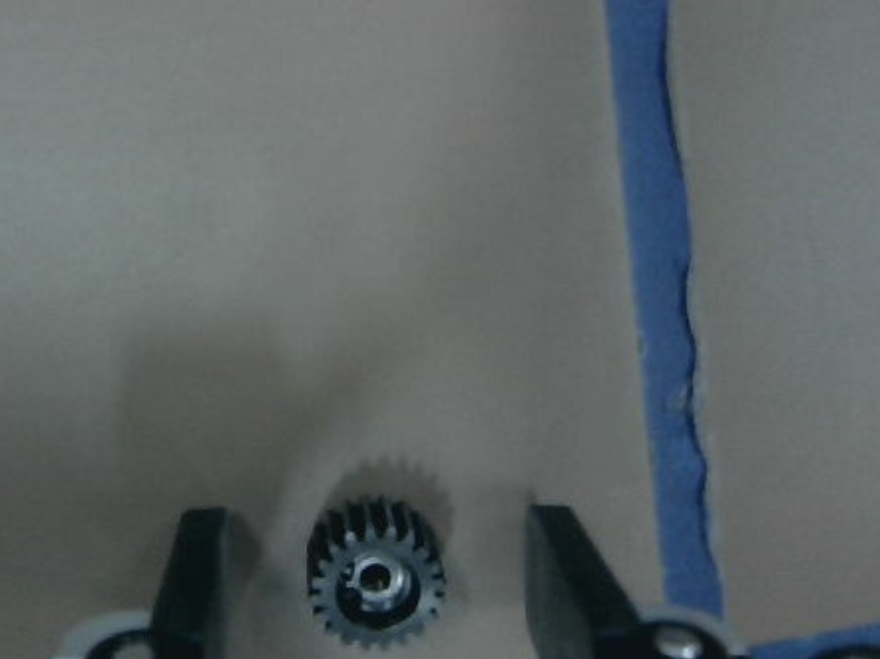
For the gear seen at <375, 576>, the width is 2 centimetres.
